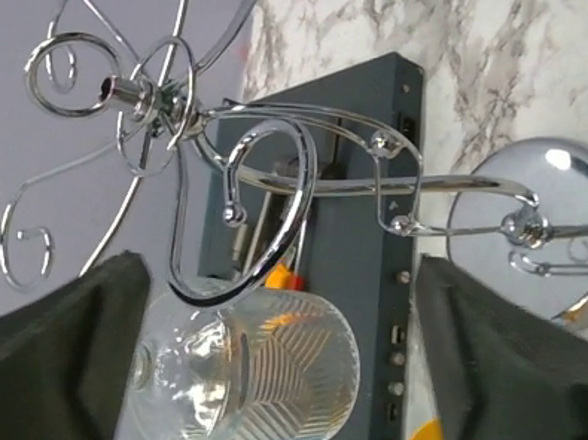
The scene depth at point (34,45) is 63.0 cm.
The scene depth at point (436,396) is 13.2 cm.
Measured from the camera, point (143,98) is 22.3 cm away.
When point (167,6) and point (444,75) are compared by camera distance, the farther is point (167,6).
The estimated distance from point (212,8) to point (34,45) is 24.8 cm.
The camera is separated from point (212,8) by 78.1 cm.
